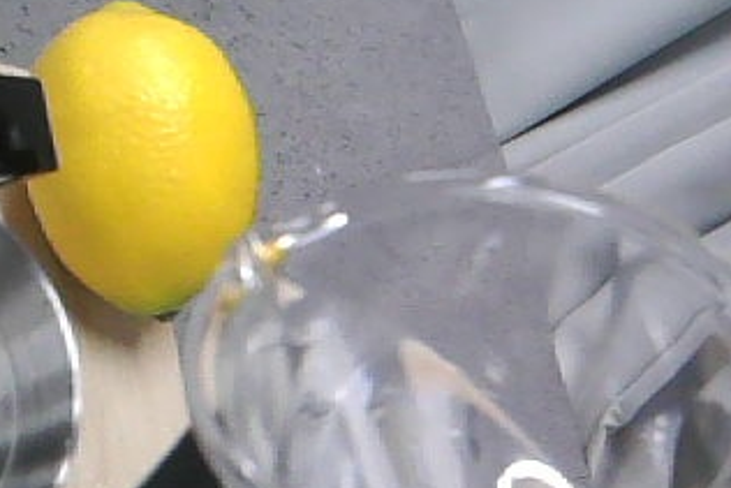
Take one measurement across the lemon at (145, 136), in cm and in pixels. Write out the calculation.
True span ≈ 8.4 cm
Endpoints: (135, 310), (153, 10)
Span in pixels = √((153 − 135)² + (310 − 10)²) = 301 px
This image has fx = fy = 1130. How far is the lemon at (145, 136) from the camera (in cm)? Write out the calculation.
Depth = focal length × true span / span in pixels = 1130 × 8.4 / 301 = 31.5 cm
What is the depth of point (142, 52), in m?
0.307
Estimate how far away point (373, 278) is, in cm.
11.1
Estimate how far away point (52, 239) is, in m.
0.306
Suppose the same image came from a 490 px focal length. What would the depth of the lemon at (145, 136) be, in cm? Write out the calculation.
Depth = focal length × true span / span in pixels = 490 × 8.4 / 301 = 13.7 cm
